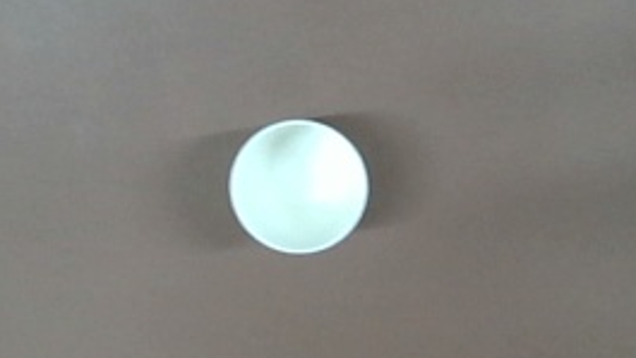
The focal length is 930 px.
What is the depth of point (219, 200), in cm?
61.6
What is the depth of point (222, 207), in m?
0.617
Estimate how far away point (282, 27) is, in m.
0.597
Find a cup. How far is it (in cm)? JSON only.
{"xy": [296, 176], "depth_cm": 56.7}
